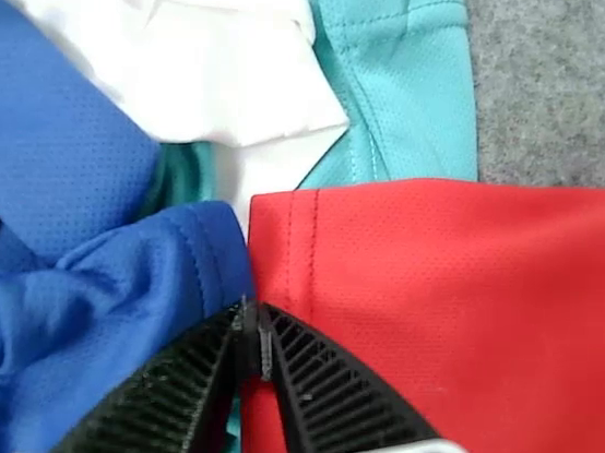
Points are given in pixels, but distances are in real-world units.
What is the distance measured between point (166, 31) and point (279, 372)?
89 mm

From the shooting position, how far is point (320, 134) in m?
0.144

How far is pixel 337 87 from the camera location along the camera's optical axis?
0.148 metres

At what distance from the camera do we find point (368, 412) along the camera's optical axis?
8.7 cm

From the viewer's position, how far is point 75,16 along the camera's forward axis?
0.394 ft

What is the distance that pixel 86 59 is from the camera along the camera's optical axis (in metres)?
0.119

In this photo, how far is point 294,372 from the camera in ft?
0.329

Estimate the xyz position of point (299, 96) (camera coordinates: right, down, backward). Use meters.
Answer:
(-0.001, -0.036, -0.137)

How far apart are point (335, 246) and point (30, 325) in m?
0.073

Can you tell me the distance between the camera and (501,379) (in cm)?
13.5

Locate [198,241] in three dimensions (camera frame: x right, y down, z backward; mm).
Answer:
(-24, 4, -115)

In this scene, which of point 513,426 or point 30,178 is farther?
point 513,426

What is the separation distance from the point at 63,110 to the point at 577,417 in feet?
0.496

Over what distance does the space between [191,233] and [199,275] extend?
0.010 meters

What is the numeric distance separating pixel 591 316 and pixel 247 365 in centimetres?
9.5

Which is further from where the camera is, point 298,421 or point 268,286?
point 268,286

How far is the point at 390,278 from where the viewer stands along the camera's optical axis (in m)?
0.130

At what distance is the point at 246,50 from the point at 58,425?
10.1cm

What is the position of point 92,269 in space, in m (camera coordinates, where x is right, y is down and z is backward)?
(-0.044, 0.009, -0.102)

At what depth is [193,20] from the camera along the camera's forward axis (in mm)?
131
